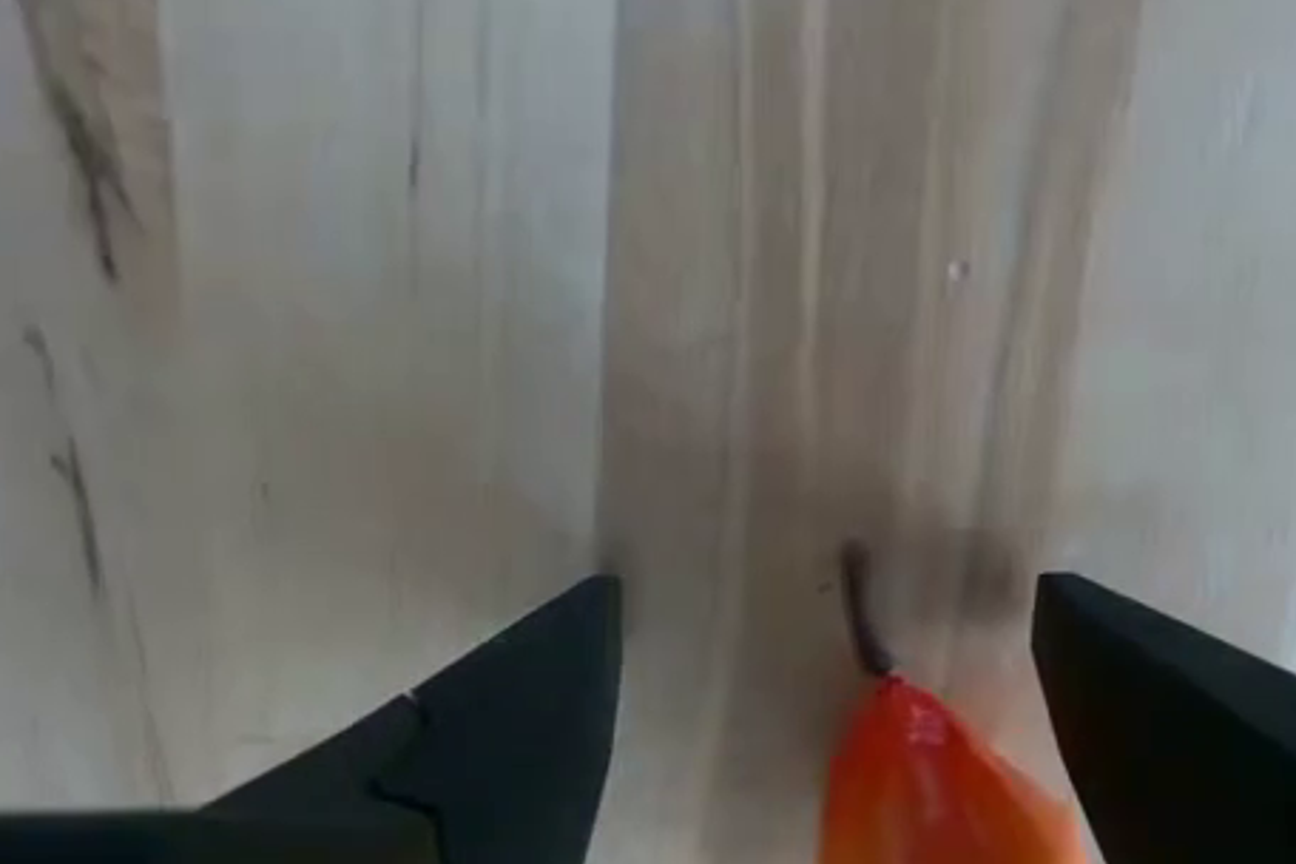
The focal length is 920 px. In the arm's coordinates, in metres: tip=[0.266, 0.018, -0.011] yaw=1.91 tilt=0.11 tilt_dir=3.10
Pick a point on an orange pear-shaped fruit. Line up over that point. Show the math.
Orange pear-shaped fruit: at (947, 834)
Spot straight below the gripper: (844, 597)
Offset right in the picture ≈ 0.009 m
Offset up in the picture ≈ -0.019 m
Picture right, in the arm's axes = (cos(yaw), sin(yaw)) = (cos(1.91), sin(1.91)) = (-0.333, 0.943)
Picture up, in the arm's axes = (-sin(yaw), cos(yaw)) = (-0.943, -0.333)
Move = offset right * picture right + offset up * picture up = 0.009 * (-0.333, 0.943) + (-0.019) * (-0.943, -0.333) = (0.015, 0.015) m
New position = tip + move = (0.266, 0.018) + (0.015, 0.015) = (0.281, 0.033) m
Length of the move = sqrt(0.015^2 + 0.015^2) = 0.021 m
Lined up to begin with (within 0.02 m)? 0.021 >= 0.02, so no
